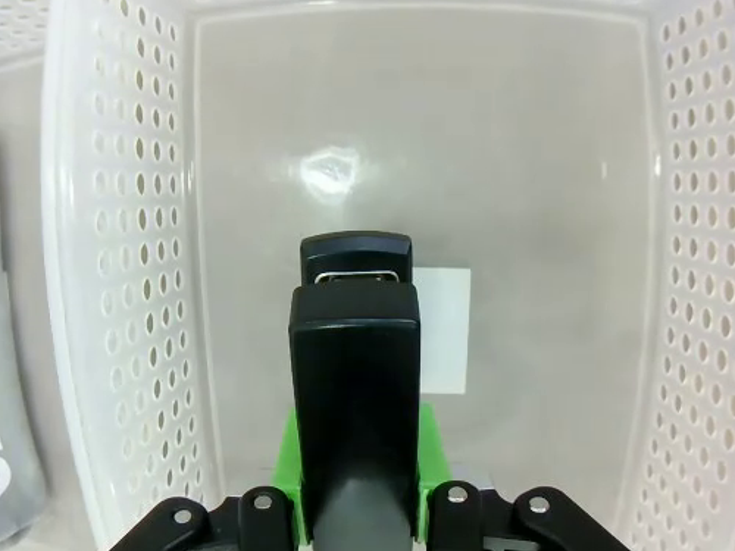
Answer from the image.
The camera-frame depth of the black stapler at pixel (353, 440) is 0.11 meters.
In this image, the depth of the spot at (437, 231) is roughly 0.20 meters.
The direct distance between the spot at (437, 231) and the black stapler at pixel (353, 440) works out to 0.11 meters.
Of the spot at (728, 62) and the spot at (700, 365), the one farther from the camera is the spot at (700, 365).
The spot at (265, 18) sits 0.19 meters from the camera.
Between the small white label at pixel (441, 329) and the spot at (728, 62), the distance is 0.14 meters.
